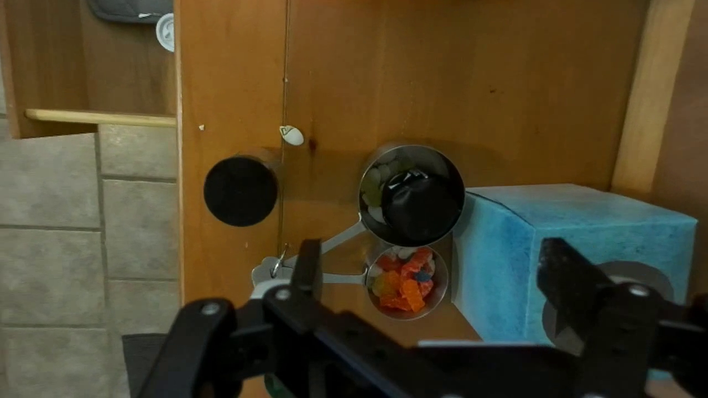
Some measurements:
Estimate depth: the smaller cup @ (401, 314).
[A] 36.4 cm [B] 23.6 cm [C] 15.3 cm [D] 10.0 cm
[A] 36.4 cm

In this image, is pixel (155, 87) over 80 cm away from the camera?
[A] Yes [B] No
[B] No

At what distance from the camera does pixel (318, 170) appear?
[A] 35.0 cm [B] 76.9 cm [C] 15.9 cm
[A] 35.0 cm

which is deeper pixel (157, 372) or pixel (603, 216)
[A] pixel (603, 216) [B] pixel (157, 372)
[A] pixel (603, 216)

